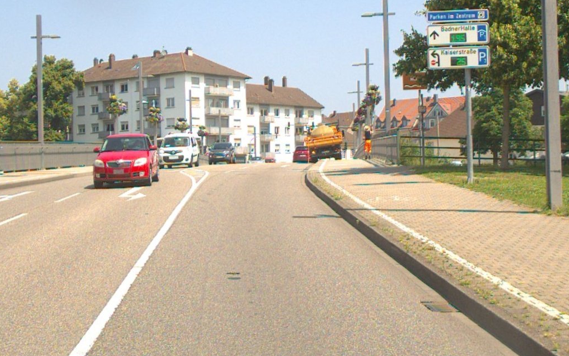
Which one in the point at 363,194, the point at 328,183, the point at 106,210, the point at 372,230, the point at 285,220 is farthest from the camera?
the point at 328,183

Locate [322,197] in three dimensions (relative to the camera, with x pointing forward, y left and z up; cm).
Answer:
(2170, -90, -45)

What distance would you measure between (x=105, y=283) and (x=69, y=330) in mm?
2313

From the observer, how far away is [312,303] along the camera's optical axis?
8.57 meters

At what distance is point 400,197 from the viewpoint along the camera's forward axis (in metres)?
18.9

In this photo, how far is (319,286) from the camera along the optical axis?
9.49 m

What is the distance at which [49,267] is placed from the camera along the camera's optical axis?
10.6 m

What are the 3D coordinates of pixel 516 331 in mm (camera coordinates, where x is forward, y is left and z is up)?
(7111, -1804, -1139)

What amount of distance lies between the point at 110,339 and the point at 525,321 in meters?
3.27

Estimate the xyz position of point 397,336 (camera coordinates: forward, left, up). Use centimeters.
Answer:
(721, -89, -120)

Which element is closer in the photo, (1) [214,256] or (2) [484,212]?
(1) [214,256]

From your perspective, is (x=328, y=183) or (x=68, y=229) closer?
(x=68, y=229)

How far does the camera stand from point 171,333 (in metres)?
7.21

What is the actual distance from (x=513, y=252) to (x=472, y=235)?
1.66 m

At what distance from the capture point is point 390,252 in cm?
1236

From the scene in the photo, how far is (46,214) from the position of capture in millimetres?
17714

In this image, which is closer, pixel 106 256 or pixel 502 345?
pixel 502 345

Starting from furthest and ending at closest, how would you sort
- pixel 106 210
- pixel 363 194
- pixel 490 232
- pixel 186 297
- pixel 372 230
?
pixel 363 194, pixel 106 210, pixel 372 230, pixel 490 232, pixel 186 297

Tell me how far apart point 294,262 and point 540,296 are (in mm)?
3660

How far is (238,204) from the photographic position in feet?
63.6

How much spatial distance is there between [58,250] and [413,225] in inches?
214

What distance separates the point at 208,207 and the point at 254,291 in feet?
31.7

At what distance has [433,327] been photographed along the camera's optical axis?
7.56 metres
